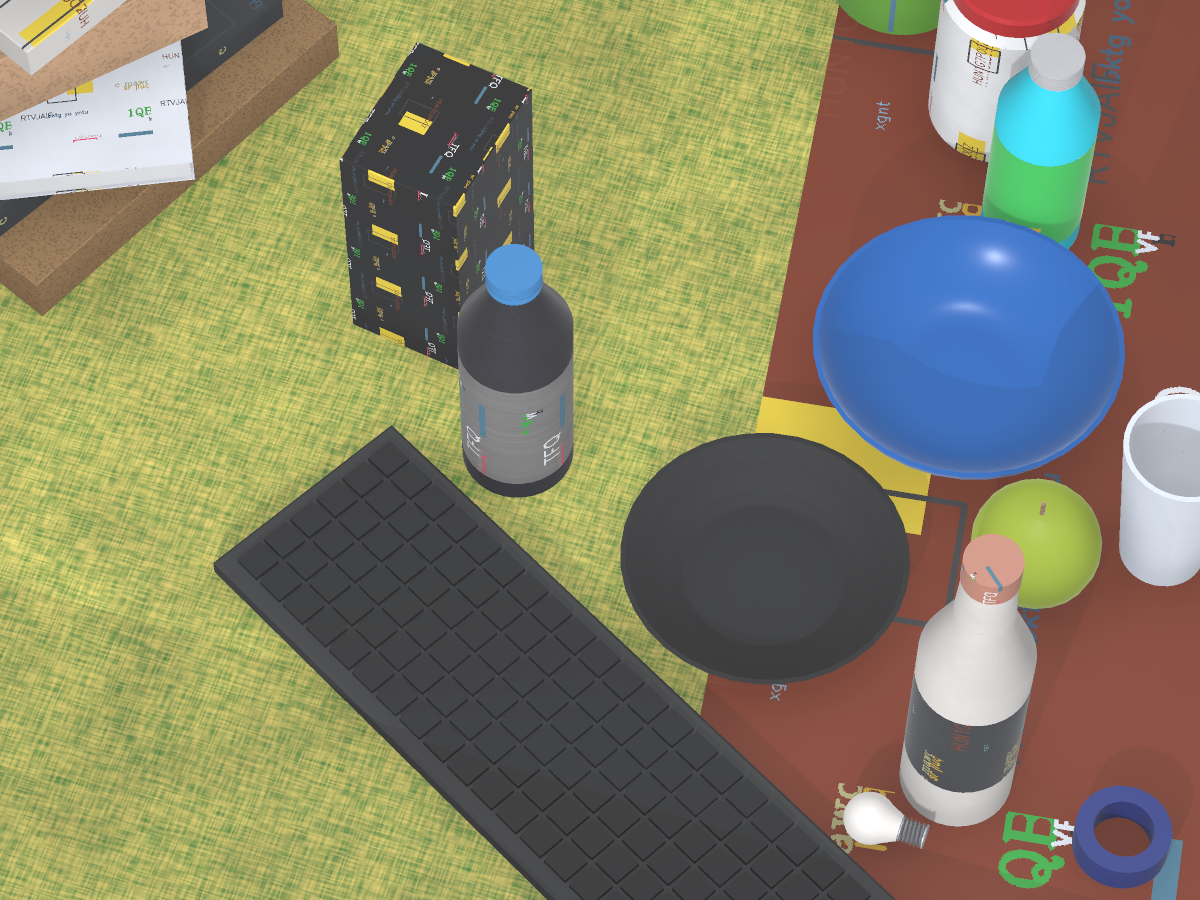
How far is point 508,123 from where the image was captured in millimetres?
2192

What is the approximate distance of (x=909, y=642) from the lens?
221.3 centimetres

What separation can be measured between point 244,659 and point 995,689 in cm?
42.7

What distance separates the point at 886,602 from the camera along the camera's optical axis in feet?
7.23

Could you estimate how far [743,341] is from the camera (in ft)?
7.59

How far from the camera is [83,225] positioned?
2.31 metres

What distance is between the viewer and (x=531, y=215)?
2.30 m

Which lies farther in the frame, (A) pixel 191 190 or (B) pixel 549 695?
(A) pixel 191 190

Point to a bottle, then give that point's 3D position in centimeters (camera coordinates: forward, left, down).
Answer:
(1044, 142), at (224.6, -24.5, -17.0)

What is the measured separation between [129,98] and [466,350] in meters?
0.29

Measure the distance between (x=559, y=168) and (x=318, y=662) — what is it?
35.9cm

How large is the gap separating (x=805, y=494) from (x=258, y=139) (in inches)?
15.71

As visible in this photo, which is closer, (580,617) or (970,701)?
(970,701)

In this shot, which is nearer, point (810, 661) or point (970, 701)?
point (970, 701)

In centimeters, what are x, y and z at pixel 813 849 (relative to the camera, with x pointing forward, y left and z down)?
(213.0, -11.2, 20.9)

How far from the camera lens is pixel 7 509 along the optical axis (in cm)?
225.4

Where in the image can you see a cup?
[1162, 491]

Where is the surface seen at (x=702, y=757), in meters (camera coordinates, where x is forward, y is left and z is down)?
(2.157, -0.054, 0.163)

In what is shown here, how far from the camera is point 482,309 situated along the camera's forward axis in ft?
7.03
